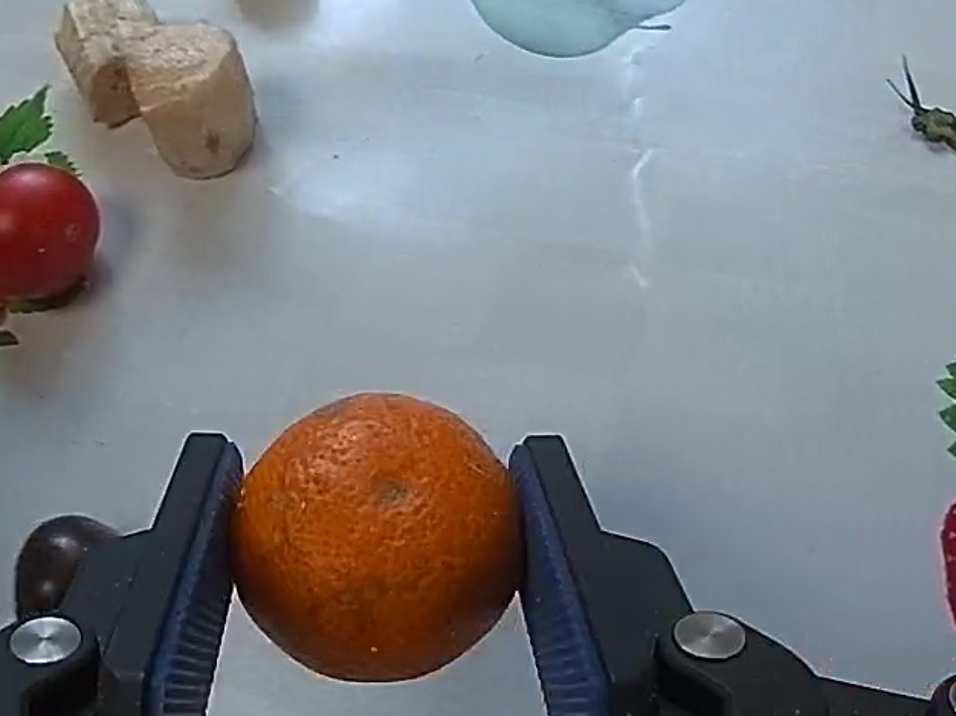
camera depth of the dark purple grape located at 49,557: 15.0 centimeters
